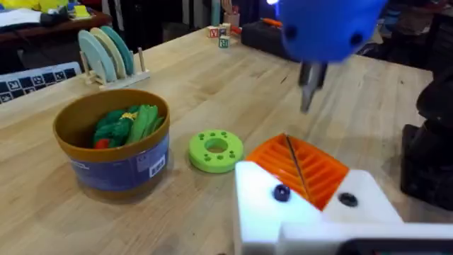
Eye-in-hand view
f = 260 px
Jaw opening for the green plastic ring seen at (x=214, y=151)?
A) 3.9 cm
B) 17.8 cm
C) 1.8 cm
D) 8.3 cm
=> D)
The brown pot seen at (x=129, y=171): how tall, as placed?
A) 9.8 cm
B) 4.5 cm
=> A)
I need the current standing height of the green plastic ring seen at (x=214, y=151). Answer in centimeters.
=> 2.1 cm
